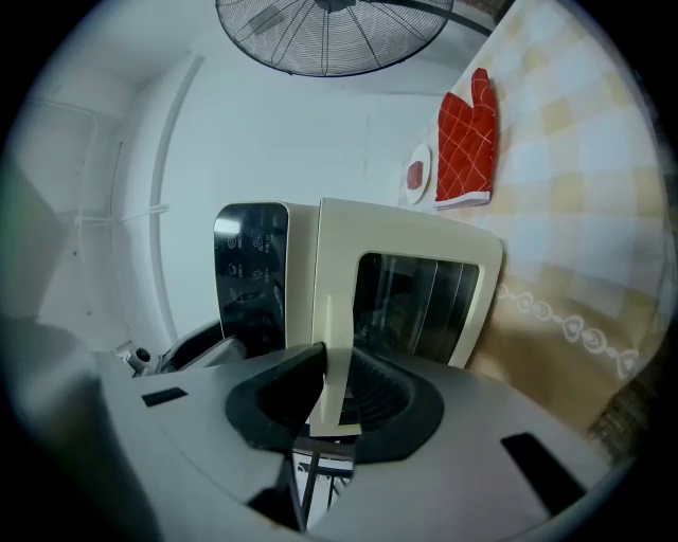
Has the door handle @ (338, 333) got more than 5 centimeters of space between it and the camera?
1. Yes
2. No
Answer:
1.
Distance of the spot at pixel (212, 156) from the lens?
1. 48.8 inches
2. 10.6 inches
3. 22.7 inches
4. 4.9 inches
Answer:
3.
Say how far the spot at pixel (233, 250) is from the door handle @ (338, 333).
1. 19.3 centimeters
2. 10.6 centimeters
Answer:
2.
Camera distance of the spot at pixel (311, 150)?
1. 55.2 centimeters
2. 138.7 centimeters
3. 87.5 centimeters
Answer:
1.
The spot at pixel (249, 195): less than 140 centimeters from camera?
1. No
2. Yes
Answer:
2.
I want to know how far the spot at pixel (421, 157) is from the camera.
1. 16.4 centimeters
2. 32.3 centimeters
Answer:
2.
